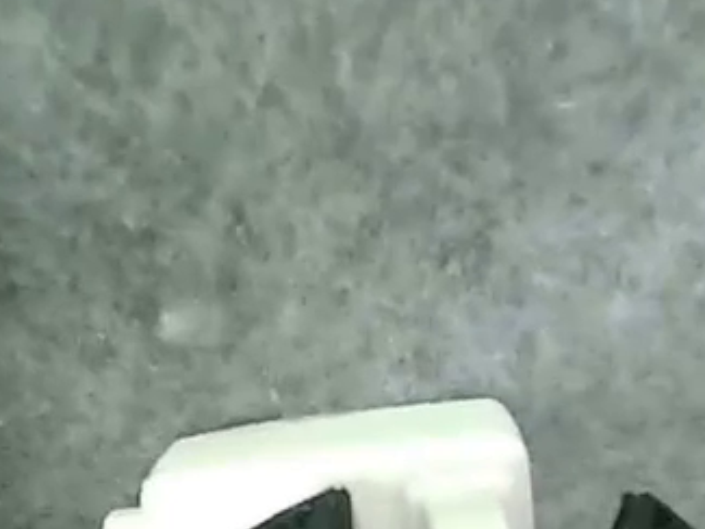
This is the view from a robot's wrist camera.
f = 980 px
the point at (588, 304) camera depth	5.0 inches
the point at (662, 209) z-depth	4.8 inches
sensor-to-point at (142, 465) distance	5.3 inches
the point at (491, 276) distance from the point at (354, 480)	1.3 inches
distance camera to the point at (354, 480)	5.0 inches
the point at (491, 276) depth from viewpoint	4.9 inches
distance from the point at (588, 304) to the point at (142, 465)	2.5 inches
